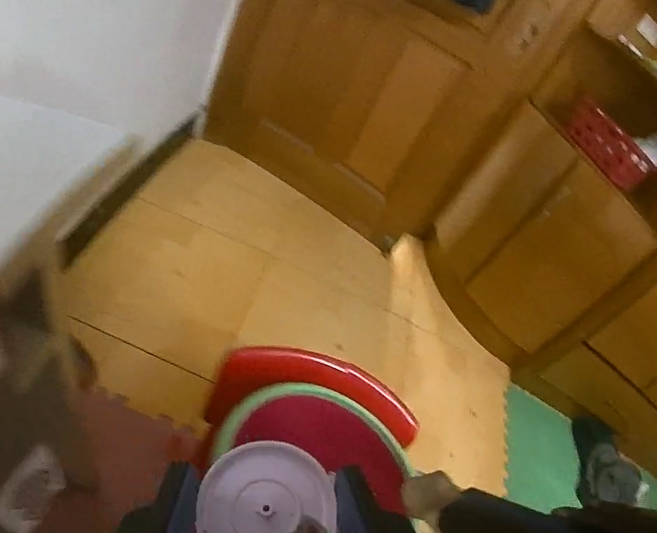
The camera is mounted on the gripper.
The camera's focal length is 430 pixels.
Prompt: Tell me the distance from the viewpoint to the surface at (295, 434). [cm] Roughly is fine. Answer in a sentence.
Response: The camera is separated from the surface at (295, 434) by 51 centimeters.

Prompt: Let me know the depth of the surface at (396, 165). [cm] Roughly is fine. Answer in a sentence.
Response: The surface at (396, 165) lies at roughly 136 centimeters from the camera.

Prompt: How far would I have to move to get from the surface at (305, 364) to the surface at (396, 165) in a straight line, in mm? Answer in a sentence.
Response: Between the surface at (305, 364) and the surface at (396, 165), the distance is 1004 millimeters.

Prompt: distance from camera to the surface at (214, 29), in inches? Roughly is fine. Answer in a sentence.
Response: The surface at (214, 29) sits 48 inches from the camera.

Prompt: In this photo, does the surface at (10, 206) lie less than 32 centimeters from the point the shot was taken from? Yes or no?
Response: Yes.

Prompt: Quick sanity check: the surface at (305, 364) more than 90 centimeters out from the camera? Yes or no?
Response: No.

